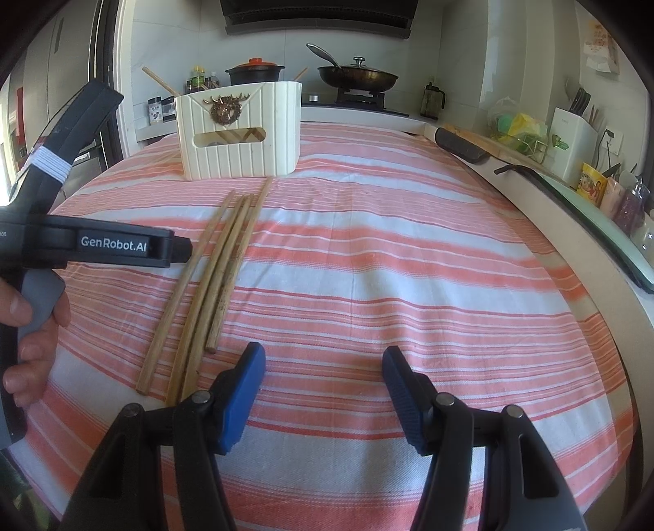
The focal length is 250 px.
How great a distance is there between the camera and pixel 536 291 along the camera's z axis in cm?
16.4

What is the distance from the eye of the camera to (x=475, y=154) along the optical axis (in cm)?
37.0

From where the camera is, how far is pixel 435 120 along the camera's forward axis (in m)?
0.940

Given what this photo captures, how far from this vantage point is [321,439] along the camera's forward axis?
9.0 centimetres

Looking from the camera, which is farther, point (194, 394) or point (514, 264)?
point (514, 264)

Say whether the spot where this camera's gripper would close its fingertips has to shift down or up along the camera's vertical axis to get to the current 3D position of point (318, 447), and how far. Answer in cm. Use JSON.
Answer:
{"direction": "down", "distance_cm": 3.1}

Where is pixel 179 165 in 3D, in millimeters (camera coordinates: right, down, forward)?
(-246, -201, 346)

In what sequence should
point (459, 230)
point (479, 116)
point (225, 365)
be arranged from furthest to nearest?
point (479, 116) > point (459, 230) > point (225, 365)

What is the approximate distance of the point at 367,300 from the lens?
0.152 meters

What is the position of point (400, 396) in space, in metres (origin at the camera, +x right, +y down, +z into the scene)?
(0.030, 0.044, 0.086)

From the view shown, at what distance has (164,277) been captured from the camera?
15.6 cm

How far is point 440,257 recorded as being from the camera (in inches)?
7.42

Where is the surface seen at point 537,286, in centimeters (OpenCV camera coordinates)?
(19.9, 0.3, 16.9)

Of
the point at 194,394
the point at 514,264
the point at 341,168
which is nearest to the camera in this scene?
the point at 194,394

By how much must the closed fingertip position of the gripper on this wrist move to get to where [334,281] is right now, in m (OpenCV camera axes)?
(0.007, -0.037, 0.034)

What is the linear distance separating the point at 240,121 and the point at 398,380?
300mm

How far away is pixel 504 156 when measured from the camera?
0.304 m

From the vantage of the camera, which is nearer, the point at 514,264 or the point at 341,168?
the point at 514,264

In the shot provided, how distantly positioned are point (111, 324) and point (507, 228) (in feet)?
1.311

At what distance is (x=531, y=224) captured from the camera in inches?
10.23

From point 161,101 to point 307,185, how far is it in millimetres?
905

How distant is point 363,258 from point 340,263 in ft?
0.061

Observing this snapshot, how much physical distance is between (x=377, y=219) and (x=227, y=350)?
17.3 centimetres

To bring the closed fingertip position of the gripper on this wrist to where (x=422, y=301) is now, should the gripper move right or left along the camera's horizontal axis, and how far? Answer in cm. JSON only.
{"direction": "right", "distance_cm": 6.3}

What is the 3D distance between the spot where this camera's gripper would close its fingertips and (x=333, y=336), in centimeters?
0.9

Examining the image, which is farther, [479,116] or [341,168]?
[479,116]

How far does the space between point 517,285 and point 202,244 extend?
0.269m
